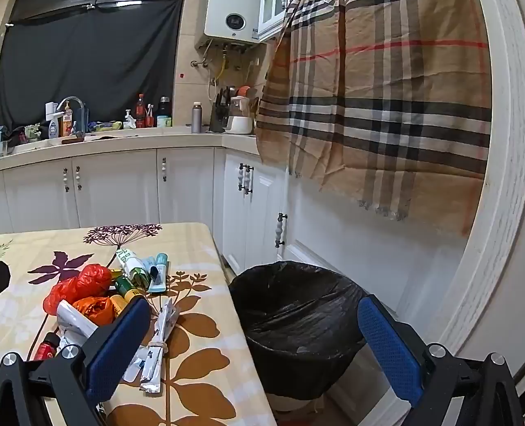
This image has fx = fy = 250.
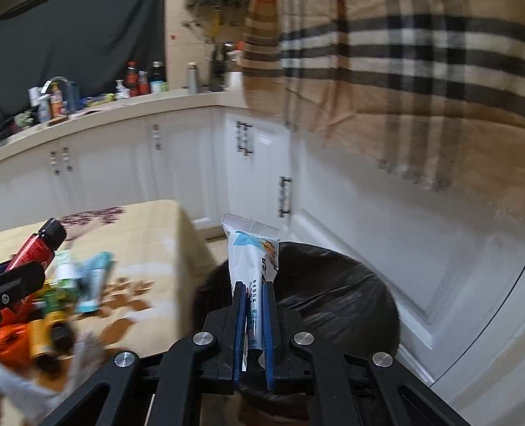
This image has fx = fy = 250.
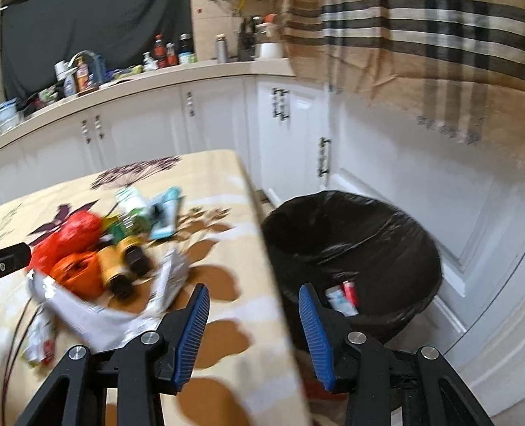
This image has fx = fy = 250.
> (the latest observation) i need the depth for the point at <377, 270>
~0.385 metres.
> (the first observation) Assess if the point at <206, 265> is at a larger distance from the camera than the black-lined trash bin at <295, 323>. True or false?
False.
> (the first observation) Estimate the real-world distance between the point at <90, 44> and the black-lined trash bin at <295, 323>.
~2.073 metres.
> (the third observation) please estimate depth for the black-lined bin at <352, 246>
~0.427 metres.
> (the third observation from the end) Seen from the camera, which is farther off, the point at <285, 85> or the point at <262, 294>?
The point at <285, 85>.
